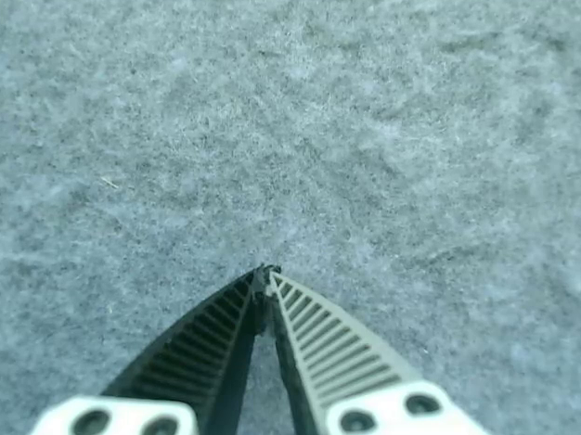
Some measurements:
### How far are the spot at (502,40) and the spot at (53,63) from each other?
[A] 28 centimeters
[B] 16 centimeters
[B]

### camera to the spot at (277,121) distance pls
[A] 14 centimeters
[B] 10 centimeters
[A]

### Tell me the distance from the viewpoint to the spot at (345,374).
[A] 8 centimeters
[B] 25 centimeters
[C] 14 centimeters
[A]

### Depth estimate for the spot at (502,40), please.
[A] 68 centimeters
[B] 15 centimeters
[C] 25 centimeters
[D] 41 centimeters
[B]

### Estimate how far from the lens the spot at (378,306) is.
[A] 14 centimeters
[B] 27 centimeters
[A]

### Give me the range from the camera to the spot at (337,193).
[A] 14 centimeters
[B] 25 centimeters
[A]

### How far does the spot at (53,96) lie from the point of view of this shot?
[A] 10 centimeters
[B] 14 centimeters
[B]

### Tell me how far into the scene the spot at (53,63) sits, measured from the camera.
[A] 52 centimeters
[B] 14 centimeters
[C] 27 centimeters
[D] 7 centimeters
[B]

